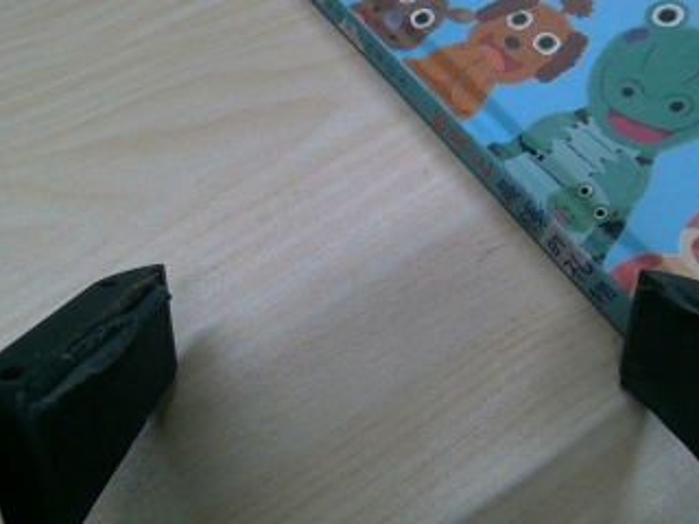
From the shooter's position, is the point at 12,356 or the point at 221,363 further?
the point at 221,363

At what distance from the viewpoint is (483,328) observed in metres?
0.10

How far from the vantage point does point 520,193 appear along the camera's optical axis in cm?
11.2

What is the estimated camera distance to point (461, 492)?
90 mm

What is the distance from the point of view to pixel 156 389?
84 millimetres

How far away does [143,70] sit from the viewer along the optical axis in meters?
0.14

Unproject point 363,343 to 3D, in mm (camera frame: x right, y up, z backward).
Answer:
(3, -18, -103)

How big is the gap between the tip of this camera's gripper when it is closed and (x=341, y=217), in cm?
2.3

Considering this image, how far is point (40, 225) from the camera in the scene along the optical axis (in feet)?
0.39

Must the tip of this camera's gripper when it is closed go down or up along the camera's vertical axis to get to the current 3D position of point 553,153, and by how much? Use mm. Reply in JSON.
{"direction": "up", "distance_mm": 34}

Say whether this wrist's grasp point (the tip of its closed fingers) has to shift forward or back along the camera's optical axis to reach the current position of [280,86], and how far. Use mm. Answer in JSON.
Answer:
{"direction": "forward", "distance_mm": 22}

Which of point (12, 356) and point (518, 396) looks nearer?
point (12, 356)

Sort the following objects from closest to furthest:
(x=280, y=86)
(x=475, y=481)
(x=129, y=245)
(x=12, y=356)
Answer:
(x=12, y=356)
(x=475, y=481)
(x=129, y=245)
(x=280, y=86)

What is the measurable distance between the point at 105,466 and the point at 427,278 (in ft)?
0.23

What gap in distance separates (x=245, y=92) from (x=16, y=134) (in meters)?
0.06

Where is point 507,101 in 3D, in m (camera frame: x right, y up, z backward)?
(0.041, 0.042, -0.123)

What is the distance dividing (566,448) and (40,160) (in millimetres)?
145

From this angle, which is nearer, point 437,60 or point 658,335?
point 658,335

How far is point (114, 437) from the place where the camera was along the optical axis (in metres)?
0.07

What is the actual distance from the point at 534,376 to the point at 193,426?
0.07 metres

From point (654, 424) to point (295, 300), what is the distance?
79mm

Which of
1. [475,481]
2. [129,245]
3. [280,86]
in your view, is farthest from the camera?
[280,86]

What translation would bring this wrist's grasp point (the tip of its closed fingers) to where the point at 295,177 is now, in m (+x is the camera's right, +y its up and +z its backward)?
(-0.025, 0.029, -0.009)

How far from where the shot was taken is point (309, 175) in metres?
0.12

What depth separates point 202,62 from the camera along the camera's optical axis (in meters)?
0.14

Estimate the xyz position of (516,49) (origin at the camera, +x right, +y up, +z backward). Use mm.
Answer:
(46, 59, -130)

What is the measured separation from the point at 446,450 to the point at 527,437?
17 millimetres
